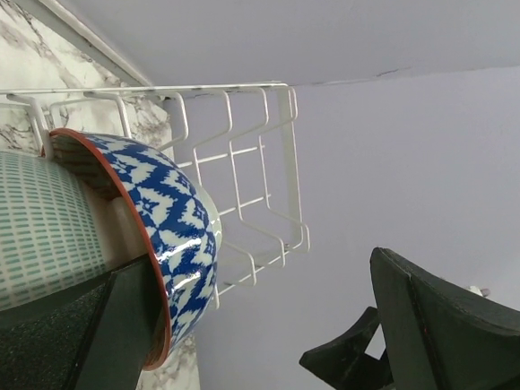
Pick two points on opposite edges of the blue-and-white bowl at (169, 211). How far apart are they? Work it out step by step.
True size ~ 8.8 cm
Opposite edges: (112, 136), (195, 325)
Size in the image = sqrt((195 - 112)**2 + (325 - 136)**2) = 206 px
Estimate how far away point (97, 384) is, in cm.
9.4
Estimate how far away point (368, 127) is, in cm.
67.2
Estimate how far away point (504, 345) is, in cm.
6.1
